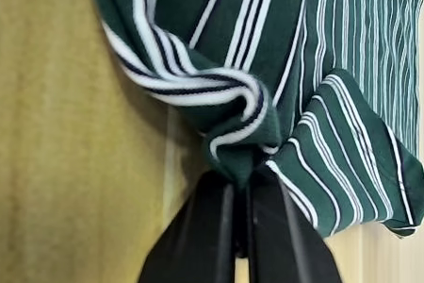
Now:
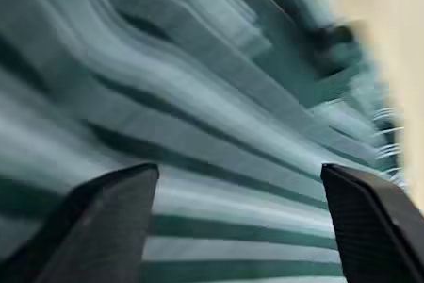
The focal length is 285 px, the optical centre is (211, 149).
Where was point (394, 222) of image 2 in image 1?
on the gripper
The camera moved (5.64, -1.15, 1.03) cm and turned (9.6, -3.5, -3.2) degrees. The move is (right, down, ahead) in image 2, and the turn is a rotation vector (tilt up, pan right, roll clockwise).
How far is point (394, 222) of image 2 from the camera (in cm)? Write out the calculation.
Match in image 1: it moves with the camera, so can't triangulate
Depth ~ 6.0 cm
